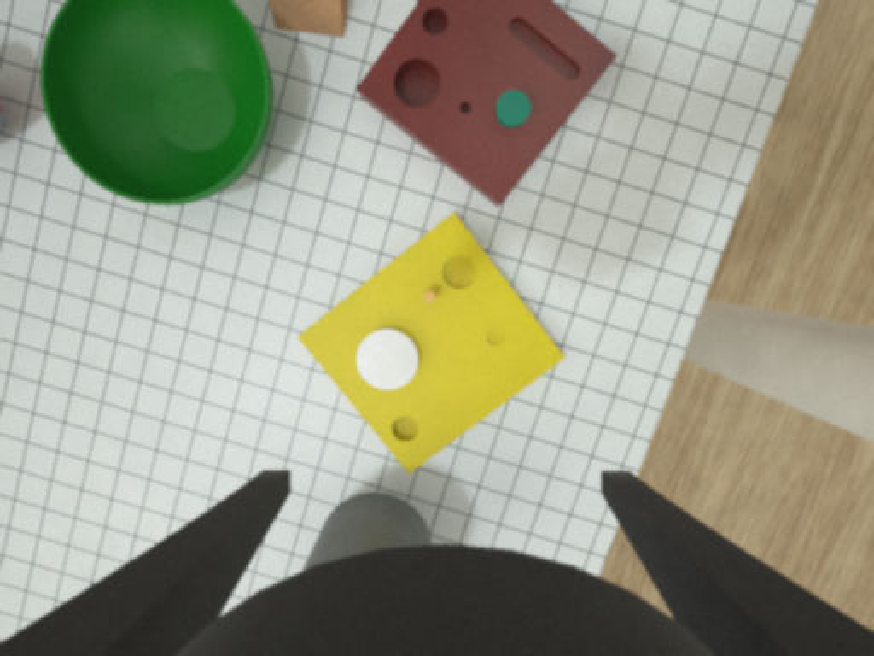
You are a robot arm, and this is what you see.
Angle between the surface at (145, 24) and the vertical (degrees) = 45
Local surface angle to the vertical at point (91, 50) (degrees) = 32
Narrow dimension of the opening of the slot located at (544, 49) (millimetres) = 10
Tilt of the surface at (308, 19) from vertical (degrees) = 37
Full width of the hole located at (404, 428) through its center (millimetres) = 17
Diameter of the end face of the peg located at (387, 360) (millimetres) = 36
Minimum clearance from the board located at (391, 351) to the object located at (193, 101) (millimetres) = 87
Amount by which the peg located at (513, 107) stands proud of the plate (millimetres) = 6
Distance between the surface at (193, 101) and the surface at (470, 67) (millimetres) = 163
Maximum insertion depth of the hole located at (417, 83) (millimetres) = 16
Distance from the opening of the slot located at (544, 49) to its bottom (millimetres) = 5
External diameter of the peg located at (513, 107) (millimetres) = 18
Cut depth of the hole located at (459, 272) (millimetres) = 5
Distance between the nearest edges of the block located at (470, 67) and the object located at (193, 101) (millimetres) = 44
